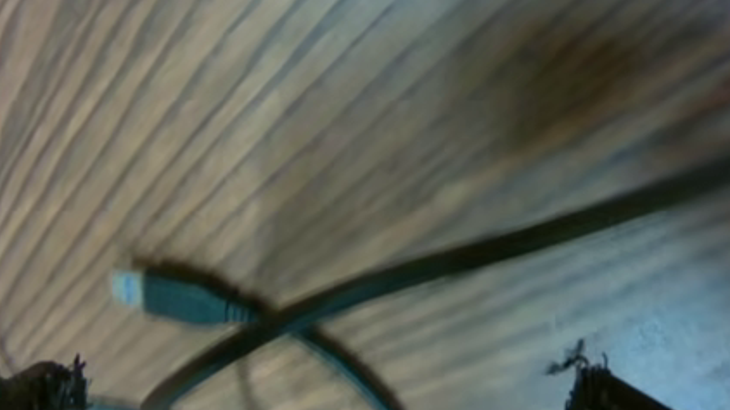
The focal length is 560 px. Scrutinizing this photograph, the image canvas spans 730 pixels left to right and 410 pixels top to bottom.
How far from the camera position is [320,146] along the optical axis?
15.1 cm

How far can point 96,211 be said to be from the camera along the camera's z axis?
18.2cm

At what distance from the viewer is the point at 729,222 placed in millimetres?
131

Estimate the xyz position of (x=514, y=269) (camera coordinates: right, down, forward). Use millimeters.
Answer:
(39, 16, 149)

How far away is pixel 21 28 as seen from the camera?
164mm

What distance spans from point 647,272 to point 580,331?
2.3 cm

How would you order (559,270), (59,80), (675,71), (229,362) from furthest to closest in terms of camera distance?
(229,362)
(59,80)
(559,270)
(675,71)

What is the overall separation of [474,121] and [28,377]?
0.106m

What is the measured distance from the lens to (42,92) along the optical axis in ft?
0.560

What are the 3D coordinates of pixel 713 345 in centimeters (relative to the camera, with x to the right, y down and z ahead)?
(8.4, 3.4, 14.2)

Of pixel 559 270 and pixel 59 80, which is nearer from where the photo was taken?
pixel 559 270

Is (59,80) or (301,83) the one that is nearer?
(301,83)

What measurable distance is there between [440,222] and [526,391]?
0.055 m

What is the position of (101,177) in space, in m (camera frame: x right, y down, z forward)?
(-0.085, -0.009, 0.176)

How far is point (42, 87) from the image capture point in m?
0.170

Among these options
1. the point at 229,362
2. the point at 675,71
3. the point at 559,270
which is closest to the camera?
the point at 675,71

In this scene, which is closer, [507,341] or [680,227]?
[680,227]

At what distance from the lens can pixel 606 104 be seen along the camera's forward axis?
12.9 cm

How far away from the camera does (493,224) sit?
0.479ft

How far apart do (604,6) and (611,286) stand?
0.067 metres

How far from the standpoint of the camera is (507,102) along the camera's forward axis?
0.441 ft

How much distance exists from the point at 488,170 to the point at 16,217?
0.539 feet

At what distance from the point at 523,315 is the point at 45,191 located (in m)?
0.158
